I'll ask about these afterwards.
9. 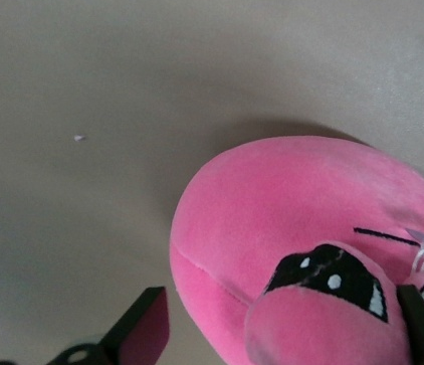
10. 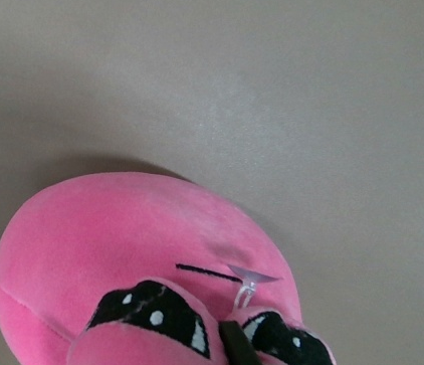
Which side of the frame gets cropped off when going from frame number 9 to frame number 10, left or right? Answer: Left.
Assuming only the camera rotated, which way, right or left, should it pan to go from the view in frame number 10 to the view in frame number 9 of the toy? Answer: Left.
